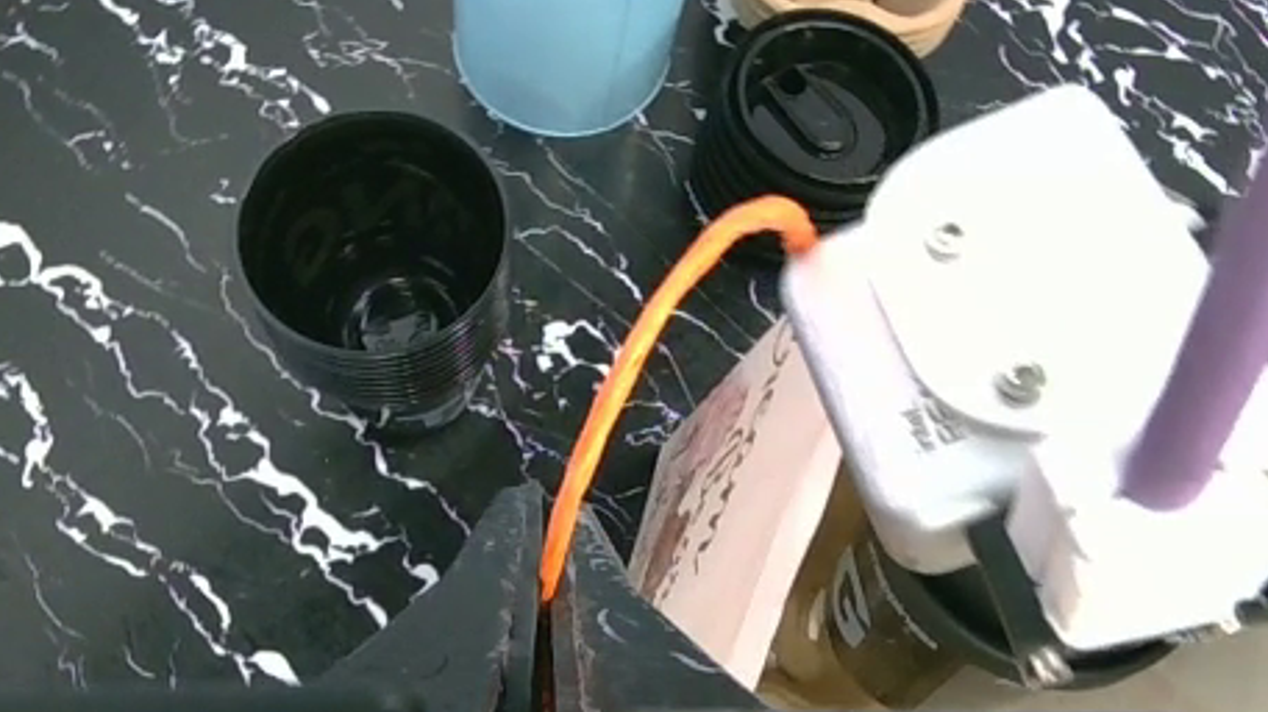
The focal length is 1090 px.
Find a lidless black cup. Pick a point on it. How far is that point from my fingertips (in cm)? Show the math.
Where the fingertips would meet: at (554, 526), depth ≈ 14.9 cm
Lidless black cup: at (376, 215), depth ≈ 40.5 cm
Ahead = object depth − fingertip depth = 40.5 − 14.9 = 25.6 cm
Right of the fingertips ≈ -7.0 cm
Down from the fingertips ≈ -8.3 cm
Total distance = √(ahead² + right² + down²) = √(25.6² + (-7.0)² + (-8.3)²) = 27.8 cm
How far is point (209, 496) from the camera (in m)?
0.45
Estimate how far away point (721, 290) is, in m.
0.50
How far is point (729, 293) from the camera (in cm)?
49.7
